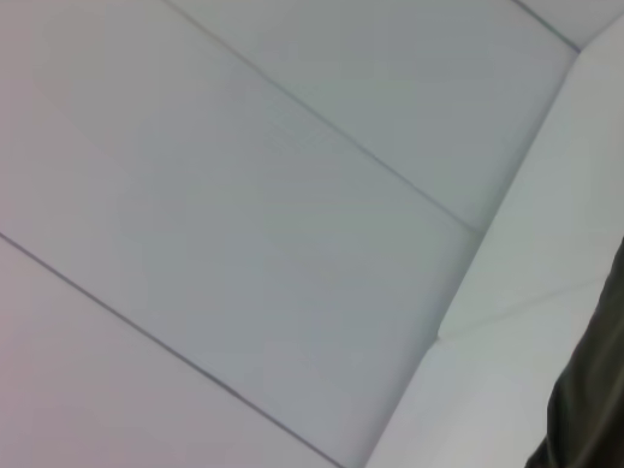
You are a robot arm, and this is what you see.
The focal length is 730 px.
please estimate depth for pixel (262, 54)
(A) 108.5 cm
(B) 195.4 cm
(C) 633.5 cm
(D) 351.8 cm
A
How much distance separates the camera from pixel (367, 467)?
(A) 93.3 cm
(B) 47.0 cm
A
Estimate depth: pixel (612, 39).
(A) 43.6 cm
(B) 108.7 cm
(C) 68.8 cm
B
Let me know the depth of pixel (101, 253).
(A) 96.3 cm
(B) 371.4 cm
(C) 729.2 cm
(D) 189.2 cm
A
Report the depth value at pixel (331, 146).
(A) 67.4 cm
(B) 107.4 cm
B
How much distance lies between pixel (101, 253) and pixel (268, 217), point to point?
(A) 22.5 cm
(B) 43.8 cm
A
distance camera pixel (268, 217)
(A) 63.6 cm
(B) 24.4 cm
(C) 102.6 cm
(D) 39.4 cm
C
